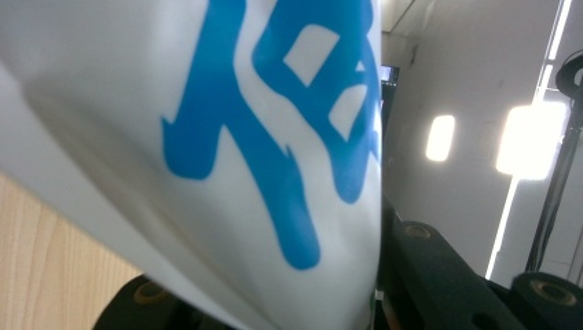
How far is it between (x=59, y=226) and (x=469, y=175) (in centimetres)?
202.1

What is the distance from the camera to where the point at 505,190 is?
1.642m

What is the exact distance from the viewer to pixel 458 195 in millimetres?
1850

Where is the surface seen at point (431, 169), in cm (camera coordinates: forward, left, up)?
(199.0, -93.4, -3.3)

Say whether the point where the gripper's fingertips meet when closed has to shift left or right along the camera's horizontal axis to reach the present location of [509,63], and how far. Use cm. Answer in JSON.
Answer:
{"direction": "right", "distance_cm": 119.9}

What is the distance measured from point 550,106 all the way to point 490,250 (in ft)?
2.732

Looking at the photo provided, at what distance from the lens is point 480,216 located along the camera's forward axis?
5.724 ft

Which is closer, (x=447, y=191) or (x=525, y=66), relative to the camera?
(x=525, y=66)

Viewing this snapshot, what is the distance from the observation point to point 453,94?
74.60 inches

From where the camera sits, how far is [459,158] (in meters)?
1.839

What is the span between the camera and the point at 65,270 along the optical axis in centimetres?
19.1

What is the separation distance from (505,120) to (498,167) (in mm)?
262

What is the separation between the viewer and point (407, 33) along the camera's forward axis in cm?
218.1

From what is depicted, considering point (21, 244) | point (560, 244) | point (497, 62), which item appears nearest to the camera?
point (21, 244)

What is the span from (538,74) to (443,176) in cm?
72.9

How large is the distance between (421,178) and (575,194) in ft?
2.590

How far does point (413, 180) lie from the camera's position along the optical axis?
2.102 meters

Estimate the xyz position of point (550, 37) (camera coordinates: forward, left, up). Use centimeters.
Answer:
(150.4, -131.4, 64.3)

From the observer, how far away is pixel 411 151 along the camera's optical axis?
2.111 metres

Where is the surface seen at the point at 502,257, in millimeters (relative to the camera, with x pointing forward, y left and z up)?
(1647, -1175, -517)

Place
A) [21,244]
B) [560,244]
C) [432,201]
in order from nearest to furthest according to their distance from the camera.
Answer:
[21,244]
[560,244]
[432,201]

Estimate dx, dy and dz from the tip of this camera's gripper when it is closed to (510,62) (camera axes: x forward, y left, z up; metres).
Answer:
(1.524, -1.204, 0.571)

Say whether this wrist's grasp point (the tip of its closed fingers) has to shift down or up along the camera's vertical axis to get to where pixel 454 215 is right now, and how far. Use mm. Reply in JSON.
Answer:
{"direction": "down", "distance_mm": 311}

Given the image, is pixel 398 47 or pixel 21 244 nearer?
pixel 21 244

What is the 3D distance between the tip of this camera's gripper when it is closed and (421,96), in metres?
2.213

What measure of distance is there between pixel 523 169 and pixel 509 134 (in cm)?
20.6
